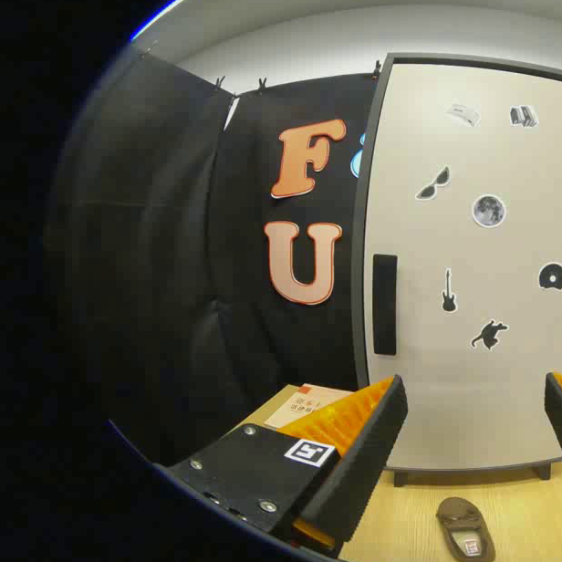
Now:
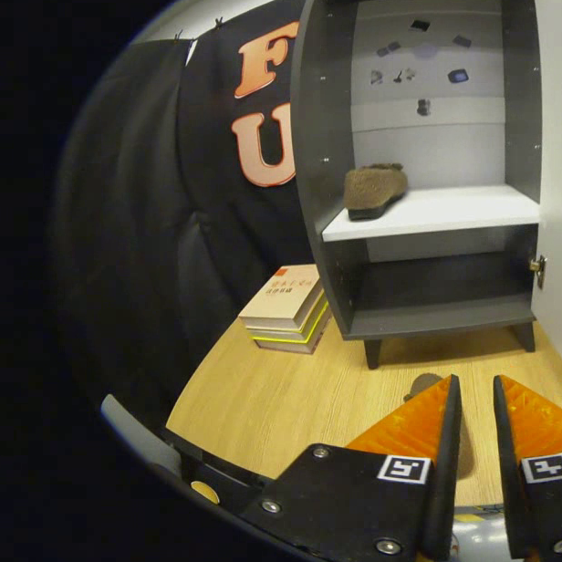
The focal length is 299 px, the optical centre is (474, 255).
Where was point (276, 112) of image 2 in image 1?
[313, 229]
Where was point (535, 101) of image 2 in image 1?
out of view
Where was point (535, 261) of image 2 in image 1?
hidden
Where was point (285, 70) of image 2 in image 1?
[324, 186]
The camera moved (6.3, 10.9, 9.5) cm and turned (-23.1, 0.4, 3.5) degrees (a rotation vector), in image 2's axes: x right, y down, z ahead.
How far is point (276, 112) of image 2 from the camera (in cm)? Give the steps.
Same point in image 1: (313, 229)
Lens distortion: too large to triangulate
Depth by eye ≈ 66.3 cm
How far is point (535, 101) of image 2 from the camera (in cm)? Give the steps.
Same point in image 1: out of view, so can't triangulate
Depth by eye ≈ 42.8 cm
